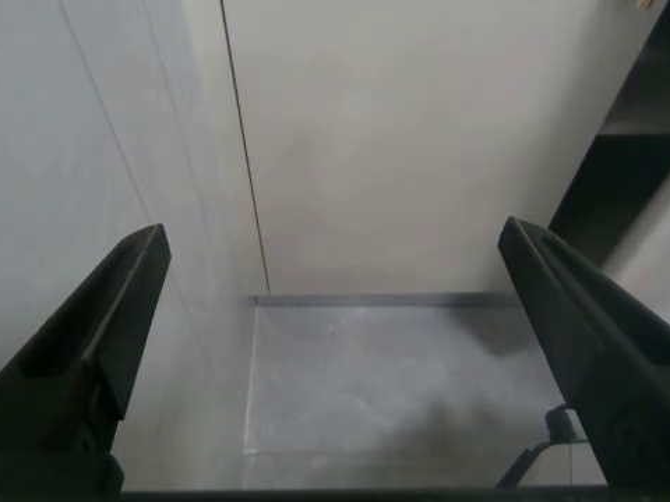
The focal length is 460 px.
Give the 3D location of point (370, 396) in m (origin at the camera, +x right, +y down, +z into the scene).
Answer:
(0.057, 0.238, 0.743)

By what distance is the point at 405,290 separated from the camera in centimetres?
73.3

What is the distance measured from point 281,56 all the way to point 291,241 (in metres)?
0.262

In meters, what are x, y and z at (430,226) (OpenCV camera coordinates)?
(0.126, -0.033, 0.616)

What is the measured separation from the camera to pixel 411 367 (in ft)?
2.556

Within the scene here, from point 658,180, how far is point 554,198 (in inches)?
4.92

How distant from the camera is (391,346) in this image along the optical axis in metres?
0.802

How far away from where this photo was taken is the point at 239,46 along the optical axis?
0.397 metres

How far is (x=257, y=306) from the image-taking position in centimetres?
83.6

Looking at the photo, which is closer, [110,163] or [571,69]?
[110,163]

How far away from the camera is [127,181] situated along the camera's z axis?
254 millimetres

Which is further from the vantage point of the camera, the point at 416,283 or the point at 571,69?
the point at 416,283

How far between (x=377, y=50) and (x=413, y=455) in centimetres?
56.6

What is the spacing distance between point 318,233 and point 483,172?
21.6 cm

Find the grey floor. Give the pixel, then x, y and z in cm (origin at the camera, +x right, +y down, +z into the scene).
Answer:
(387, 392), at (8.4, 23.2, 74.8)

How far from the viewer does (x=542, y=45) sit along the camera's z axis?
426 millimetres

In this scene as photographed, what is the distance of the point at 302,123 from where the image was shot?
46.7 cm
